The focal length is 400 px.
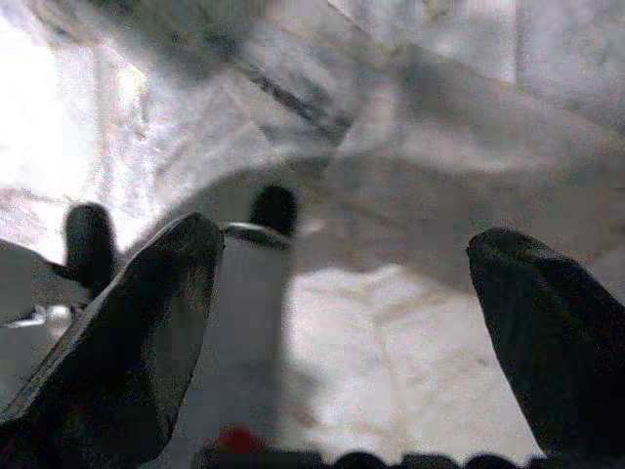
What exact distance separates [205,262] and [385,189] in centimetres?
54.1

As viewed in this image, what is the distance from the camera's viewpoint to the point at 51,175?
2.009 feet

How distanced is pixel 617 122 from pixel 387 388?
1.791 feet

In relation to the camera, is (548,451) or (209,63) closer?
(548,451)

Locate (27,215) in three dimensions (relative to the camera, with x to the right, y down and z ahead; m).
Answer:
(-0.446, -0.026, 0.620)

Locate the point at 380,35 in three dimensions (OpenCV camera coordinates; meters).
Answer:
(0.104, -0.292, 0.582)

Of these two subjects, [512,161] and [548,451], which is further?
[512,161]

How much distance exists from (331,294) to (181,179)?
11.67 inches

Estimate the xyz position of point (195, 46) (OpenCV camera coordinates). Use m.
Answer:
(-0.172, -0.277, 0.586)

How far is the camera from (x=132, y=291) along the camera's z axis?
0.223 ft

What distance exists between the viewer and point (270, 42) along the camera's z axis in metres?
0.585

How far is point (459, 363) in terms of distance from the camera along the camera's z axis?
0.642 meters

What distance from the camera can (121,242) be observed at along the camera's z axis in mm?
622

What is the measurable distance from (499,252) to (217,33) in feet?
1.988

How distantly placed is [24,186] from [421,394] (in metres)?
0.718

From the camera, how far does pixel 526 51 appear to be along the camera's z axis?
0.581 meters

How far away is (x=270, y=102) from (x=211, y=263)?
54.0cm

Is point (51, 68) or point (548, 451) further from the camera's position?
point (51, 68)

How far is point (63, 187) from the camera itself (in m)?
0.614

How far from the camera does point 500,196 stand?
0.608 metres

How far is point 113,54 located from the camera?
0.590 meters
